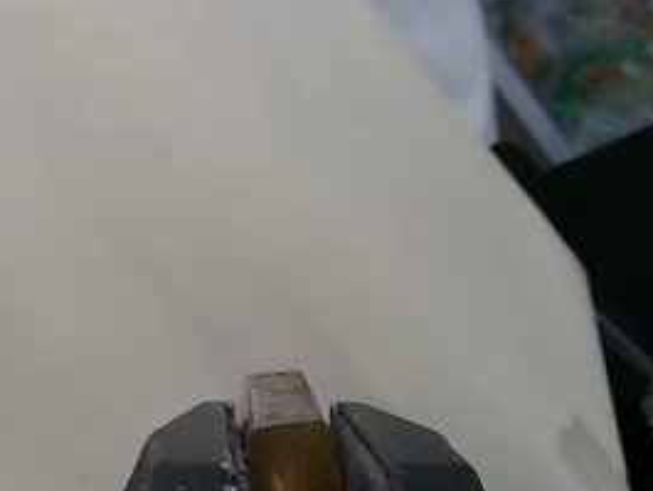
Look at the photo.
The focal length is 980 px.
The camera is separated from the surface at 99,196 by 22 cm.
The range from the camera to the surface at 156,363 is 20 cm.
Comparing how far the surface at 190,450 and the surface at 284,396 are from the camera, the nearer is the surface at 190,450.
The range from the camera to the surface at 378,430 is 9 cm.
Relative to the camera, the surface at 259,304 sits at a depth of 25 cm.
